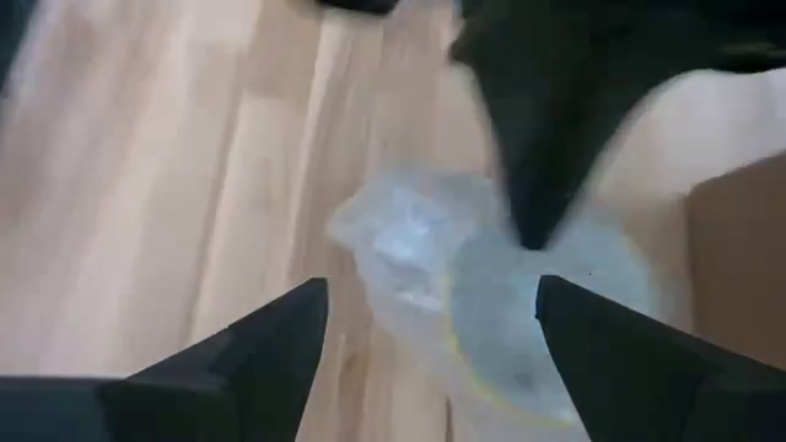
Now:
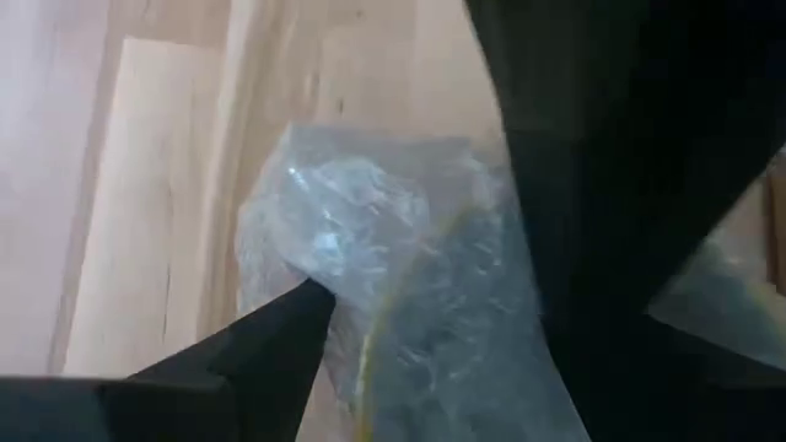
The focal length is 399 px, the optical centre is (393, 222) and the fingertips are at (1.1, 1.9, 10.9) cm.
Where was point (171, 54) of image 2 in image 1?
[273, 107]
